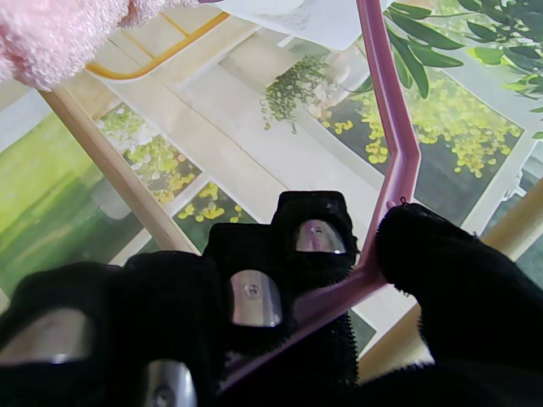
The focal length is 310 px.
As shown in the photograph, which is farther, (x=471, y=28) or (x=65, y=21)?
(x=471, y=28)

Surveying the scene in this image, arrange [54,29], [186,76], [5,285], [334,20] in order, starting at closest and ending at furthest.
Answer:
[54,29] < [5,285] < [186,76] < [334,20]

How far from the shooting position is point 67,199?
0.289 metres

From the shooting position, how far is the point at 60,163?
299mm

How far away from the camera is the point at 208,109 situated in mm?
339

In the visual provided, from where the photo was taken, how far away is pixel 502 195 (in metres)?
0.339

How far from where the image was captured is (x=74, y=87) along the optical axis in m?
0.328

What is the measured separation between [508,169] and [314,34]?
0.861ft

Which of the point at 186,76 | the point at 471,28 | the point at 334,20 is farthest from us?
the point at 471,28

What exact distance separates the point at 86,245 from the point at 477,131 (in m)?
0.435

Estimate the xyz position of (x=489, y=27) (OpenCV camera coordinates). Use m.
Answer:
(0.283, -0.229, 0.435)

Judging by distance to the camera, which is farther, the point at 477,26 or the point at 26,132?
the point at 477,26

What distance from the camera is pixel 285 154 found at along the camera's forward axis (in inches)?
12.94

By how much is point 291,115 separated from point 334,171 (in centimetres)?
7.9

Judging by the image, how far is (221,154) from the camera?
1.052 feet

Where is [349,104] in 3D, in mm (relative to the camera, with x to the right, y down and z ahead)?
(87, -112, 361)

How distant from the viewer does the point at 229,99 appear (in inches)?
13.59

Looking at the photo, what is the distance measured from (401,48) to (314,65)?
0.384 feet

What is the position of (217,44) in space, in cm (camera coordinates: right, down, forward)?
(-6.6, -19.2, 36.9)

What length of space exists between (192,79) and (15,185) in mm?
219

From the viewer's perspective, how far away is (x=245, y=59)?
0.365m

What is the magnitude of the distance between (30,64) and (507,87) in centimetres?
48.8

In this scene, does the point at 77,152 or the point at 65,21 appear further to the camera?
the point at 77,152
